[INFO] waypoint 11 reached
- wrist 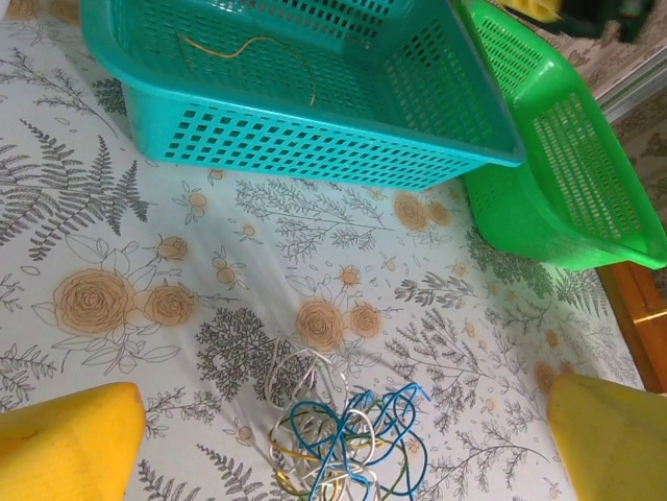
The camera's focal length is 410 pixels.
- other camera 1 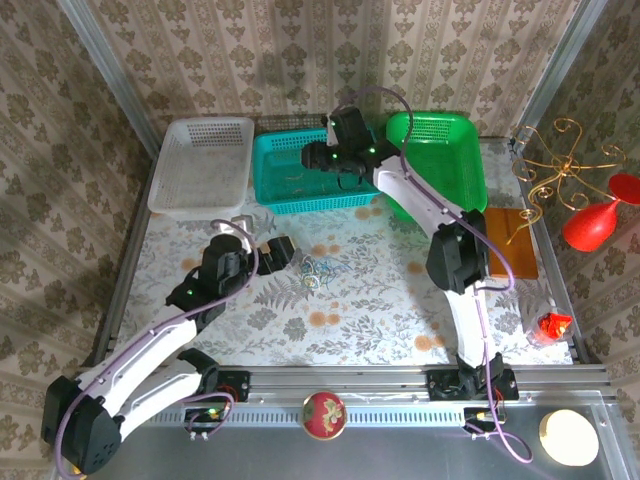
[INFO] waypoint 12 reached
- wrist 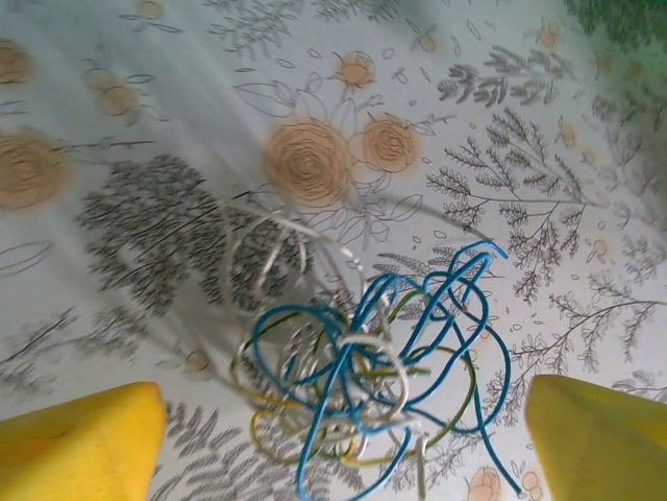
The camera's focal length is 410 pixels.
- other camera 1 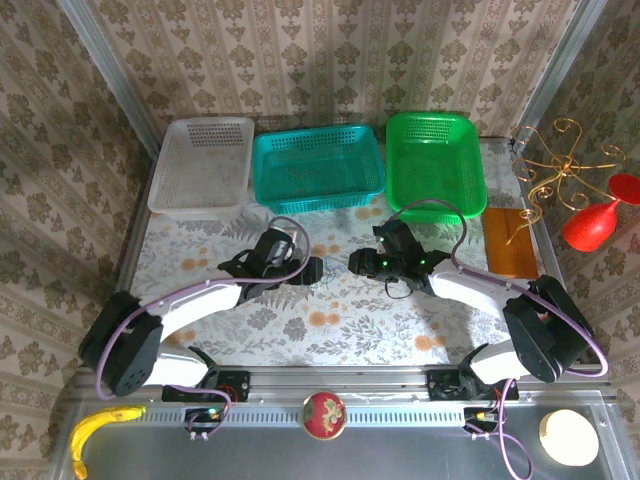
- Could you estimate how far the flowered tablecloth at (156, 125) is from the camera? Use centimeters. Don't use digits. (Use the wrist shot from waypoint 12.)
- sixteen centimetres
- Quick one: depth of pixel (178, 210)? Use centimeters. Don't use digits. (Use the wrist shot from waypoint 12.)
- fifteen centimetres
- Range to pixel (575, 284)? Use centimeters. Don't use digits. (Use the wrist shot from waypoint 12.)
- twenty-two centimetres
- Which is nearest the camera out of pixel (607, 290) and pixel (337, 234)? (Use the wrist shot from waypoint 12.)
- pixel (337, 234)
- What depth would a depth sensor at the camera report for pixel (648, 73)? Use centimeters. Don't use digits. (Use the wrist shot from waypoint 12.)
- twenty-seven centimetres
